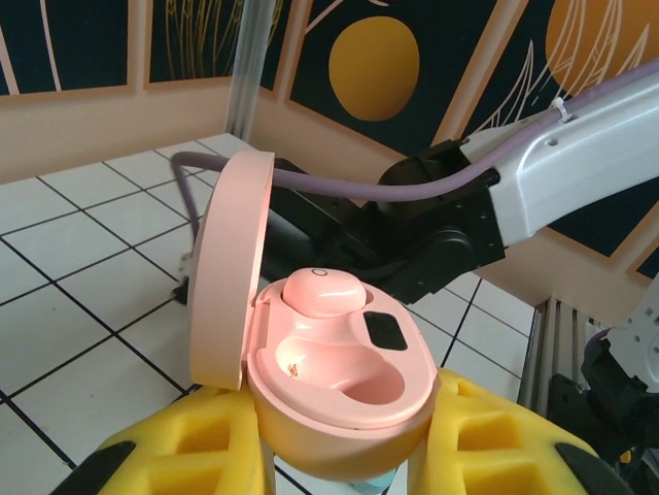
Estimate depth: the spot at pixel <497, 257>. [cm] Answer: 24.8 centimeters or so.
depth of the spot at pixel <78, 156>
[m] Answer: Looks like 0.627 meters.
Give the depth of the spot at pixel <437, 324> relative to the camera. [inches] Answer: It's 22.7 inches away.
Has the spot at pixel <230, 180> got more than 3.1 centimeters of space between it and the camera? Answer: yes
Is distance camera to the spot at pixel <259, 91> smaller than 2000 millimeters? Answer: yes
